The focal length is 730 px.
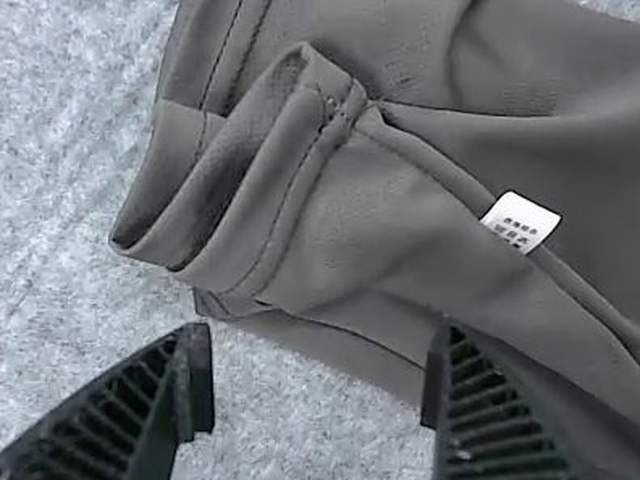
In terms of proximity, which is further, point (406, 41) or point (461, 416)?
point (406, 41)

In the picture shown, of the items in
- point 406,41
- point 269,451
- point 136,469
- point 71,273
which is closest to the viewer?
point 136,469

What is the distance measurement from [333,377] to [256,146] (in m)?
0.085

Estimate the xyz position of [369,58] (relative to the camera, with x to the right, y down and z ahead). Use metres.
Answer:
(0.012, -0.044, 0.181)

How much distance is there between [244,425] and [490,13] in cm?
13.5

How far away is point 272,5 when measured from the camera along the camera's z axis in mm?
176

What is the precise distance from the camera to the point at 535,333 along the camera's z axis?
0.195 metres

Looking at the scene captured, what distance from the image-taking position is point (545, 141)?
0.613 ft

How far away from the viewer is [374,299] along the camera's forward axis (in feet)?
0.630

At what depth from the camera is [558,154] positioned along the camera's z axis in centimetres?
18.9

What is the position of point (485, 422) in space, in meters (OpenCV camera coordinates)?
(0.023, 0.025, 0.105)

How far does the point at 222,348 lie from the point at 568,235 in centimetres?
10.0

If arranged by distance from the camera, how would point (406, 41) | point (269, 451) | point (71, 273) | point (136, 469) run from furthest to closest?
1. point (269, 451)
2. point (71, 273)
3. point (406, 41)
4. point (136, 469)

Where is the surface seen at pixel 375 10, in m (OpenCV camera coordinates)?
(0.013, -0.055, 0.178)

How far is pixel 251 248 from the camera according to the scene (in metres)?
0.175

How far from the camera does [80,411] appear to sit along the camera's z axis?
0.102 m

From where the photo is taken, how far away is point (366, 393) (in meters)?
0.228

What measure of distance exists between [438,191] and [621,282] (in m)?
0.063

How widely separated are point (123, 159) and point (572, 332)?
0.125m

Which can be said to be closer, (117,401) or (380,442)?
(117,401)

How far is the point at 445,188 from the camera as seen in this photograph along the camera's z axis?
18.3cm

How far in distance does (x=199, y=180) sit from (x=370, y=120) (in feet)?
0.142

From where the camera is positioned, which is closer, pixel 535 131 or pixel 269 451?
pixel 535 131
